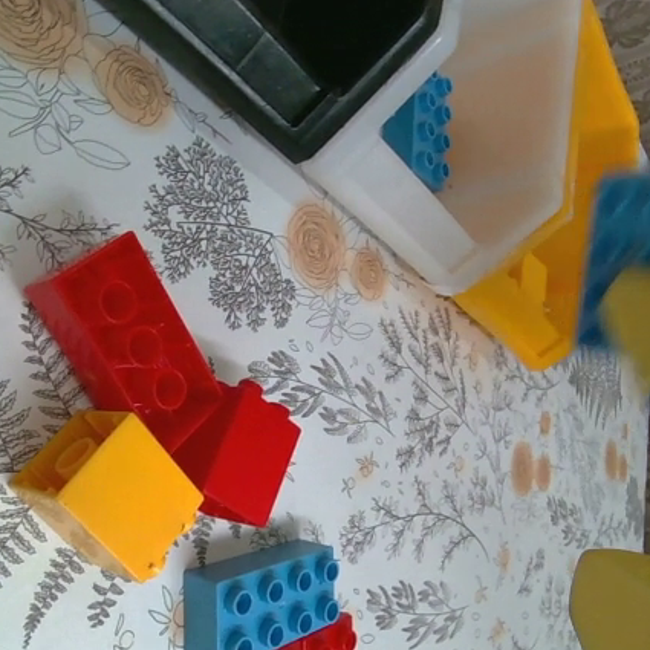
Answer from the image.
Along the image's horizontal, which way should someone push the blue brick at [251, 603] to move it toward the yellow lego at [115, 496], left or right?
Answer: Left
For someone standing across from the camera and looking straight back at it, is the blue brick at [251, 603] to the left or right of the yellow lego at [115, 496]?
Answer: Left
